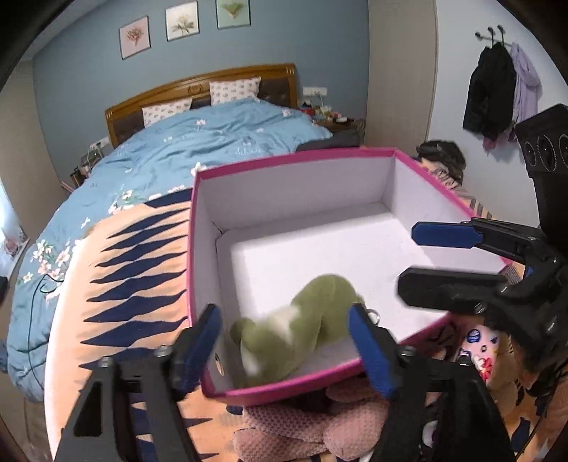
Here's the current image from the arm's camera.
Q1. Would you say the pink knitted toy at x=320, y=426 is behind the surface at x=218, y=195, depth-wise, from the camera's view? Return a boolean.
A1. false

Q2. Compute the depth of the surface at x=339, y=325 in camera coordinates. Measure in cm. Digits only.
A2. 17.1

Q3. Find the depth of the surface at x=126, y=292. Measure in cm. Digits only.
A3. 25.0

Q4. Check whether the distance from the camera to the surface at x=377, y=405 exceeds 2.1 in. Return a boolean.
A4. true

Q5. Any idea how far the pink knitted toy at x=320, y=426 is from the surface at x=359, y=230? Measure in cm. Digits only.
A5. 26.1

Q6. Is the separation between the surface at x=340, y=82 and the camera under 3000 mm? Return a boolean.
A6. true

